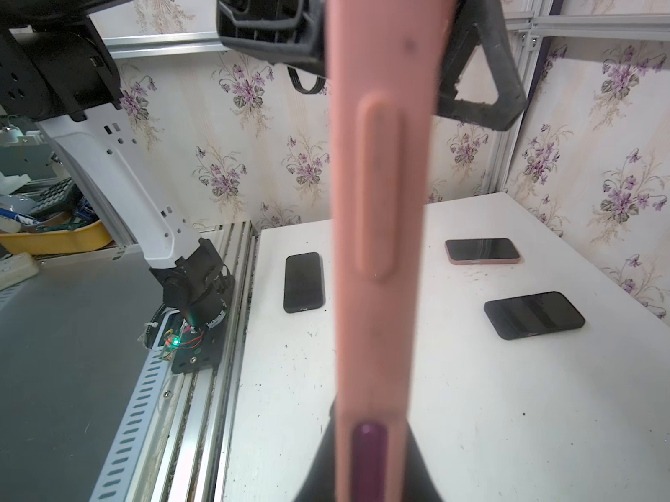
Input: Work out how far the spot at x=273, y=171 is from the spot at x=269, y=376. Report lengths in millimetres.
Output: Estimated: 477 millimetres.
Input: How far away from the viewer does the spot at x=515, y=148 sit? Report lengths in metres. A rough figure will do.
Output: The camera is 0.76 metres from the spot at x=515, y=148.
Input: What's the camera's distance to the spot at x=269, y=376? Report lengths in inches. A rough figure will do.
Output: 18 inches.
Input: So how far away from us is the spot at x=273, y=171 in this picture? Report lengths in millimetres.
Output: It's 742 millimetres away.
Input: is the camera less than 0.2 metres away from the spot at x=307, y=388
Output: no
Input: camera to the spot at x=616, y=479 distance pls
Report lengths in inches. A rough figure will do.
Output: The spot at x=616, y=479 sits about 11 inches away.
